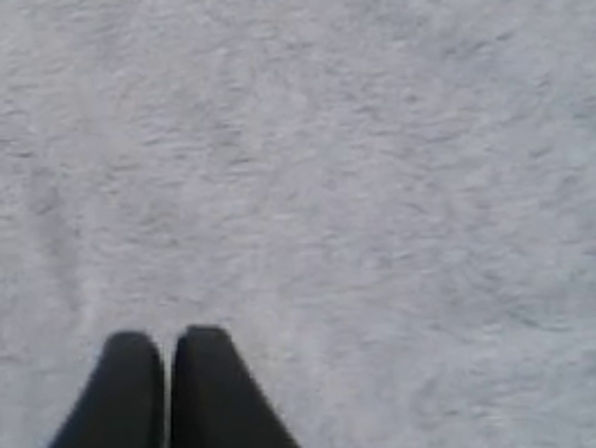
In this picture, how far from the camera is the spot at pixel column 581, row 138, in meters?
About 0.240 meters

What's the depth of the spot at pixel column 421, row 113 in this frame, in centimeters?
About 24.2 centimeters

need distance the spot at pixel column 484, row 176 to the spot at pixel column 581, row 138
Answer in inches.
About 0.8 inches

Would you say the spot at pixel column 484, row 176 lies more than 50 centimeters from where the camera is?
No

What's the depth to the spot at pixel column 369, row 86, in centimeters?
About 24.2 centimeters

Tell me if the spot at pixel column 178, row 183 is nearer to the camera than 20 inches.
Yes

